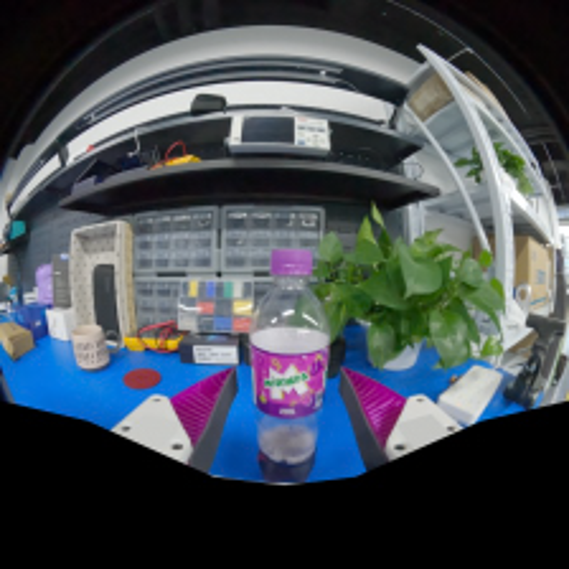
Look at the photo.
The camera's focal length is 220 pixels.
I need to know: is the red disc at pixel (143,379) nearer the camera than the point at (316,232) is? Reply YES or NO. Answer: YES.
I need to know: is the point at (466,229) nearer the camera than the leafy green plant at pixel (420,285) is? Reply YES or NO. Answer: NO.
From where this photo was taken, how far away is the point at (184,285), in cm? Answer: Its depth is about 52.8 centimetres.
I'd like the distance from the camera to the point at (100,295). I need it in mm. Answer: Depth: 457 millimetres.
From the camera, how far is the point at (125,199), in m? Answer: 0.553 metres from the camera.
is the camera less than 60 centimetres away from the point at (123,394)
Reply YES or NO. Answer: YES.
